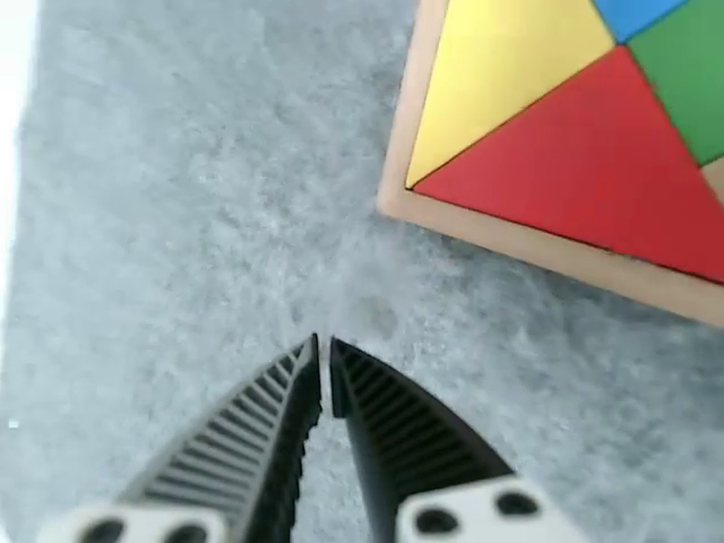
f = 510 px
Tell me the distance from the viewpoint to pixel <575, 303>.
Maybe 0.144 m.
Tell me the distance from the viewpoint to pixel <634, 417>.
Maybe 0.138 m.
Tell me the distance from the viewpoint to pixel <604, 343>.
Maybe 0.141 m.
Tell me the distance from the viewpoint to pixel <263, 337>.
Maybe 0.206 m.
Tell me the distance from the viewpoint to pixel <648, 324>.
Maybe 0.135 m.
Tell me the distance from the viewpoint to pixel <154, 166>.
Maybe 0.234 m.
